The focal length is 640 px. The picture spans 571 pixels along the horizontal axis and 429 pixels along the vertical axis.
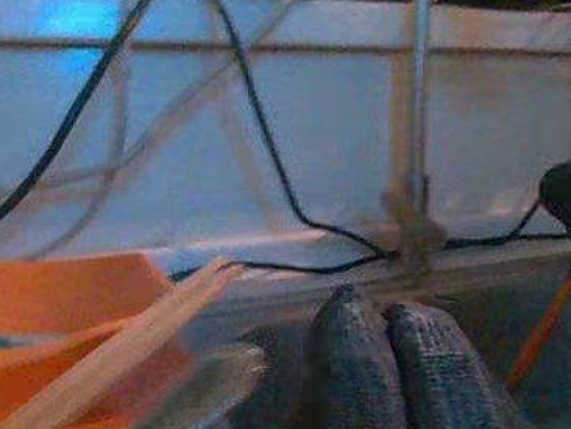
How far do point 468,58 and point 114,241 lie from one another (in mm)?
346

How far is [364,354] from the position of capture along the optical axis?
0.07m

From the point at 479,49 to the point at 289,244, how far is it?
0.25m

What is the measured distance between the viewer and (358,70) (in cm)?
54.1

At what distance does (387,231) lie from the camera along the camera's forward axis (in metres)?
0.57

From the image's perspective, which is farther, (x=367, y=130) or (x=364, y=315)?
(x=367, y=130)

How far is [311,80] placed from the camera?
528 mm

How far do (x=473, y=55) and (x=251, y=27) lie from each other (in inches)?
8.23

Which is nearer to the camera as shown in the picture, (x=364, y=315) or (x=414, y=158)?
(x=364, y=315)

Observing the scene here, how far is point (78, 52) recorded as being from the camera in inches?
18.31

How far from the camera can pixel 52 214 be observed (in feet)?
1.58

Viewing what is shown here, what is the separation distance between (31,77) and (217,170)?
146 millimetres

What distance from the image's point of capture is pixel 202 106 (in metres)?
0.50

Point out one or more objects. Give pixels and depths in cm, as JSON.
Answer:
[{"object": "faucet", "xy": [417, 75], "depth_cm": 54.6}]

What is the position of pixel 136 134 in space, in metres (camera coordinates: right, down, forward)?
(-0.109, -0.058, 0.489)

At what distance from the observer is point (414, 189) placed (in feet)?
1.83

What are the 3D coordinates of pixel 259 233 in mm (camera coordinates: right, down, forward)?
(-21, 17, 542)

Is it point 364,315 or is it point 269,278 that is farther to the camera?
point 269,278
